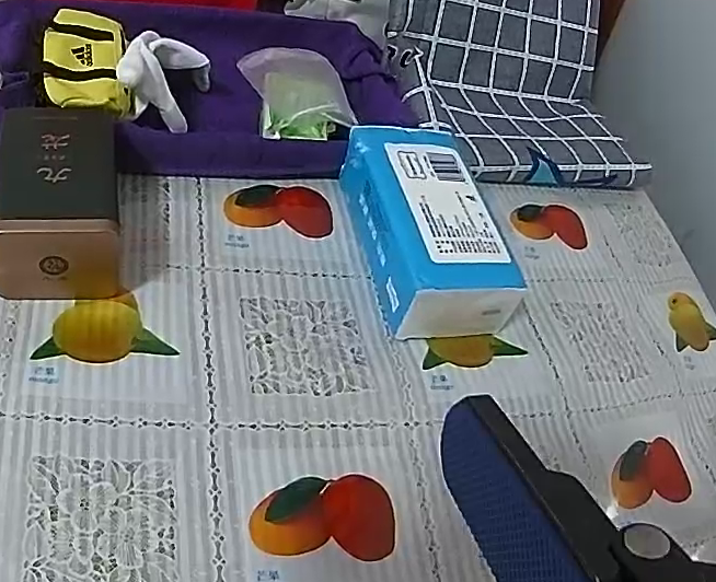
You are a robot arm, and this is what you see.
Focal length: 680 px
### Please estimate how far the yellow pouch at (80, 72) lies from the surface at (488, 314). Report lengths in centimeters. Roughly is fine. Digits only.
35

### how far the dark tin box at (53, 204) from the checked cushion at (501, 4)
Report lengths in centimeters. Roughly is fine. Digits only.
50

### Next, the distance between the table at (113, 508) and the white sock at (143, 60). Report lengths in centimeters. Roughly is fine. Digits only.
32

### Work out how far the surface at (511, 395) is from the camera's viewpoint. Report lengths in centimeters. Roughly is fine. Digits only.
45

### Is the table at (113, 508) or the yellow pouch at (80, 72) the nearer one?
table

### Looking at this photo, what's the depth of the white sock at (143, 60) (centimeters)? Roughly is fine. Digits only.
46

### Say which is more distant from the camera: the dark tin box at (53, 204) or the purple fabric tray at (200, 149).
purple fabric tray

